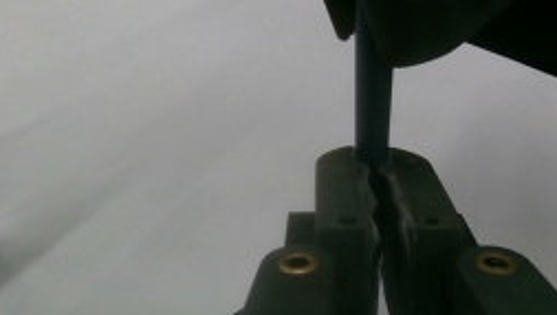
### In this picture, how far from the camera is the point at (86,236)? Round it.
~7 in

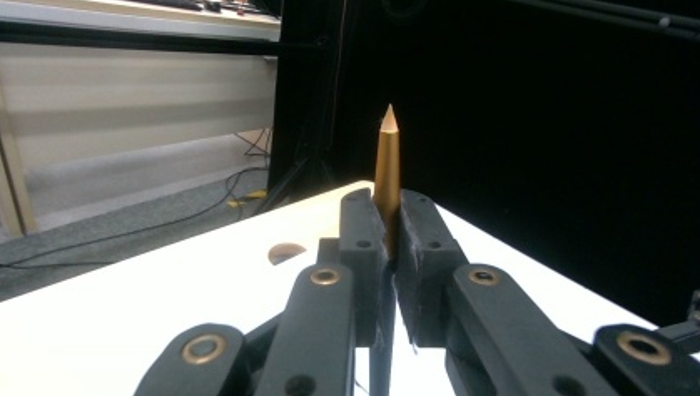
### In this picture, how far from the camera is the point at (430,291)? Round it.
~3 in

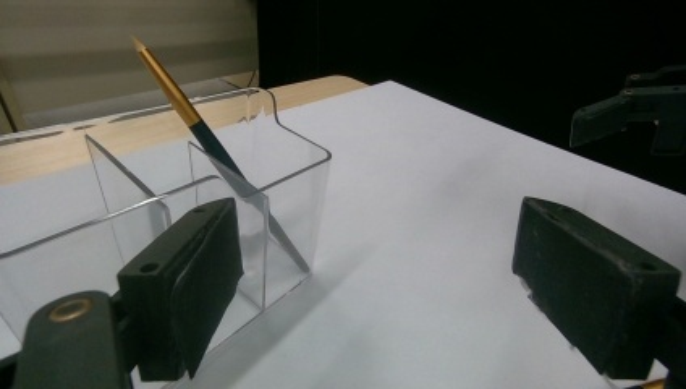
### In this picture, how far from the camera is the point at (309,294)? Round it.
~8 in

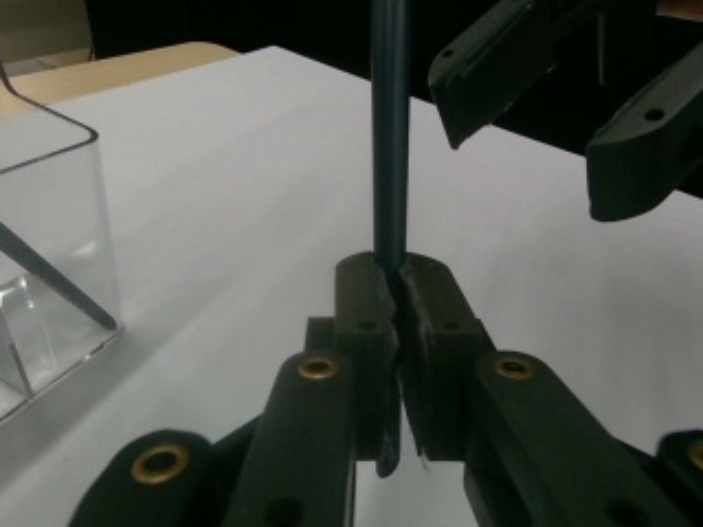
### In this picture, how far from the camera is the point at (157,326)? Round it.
~8 in

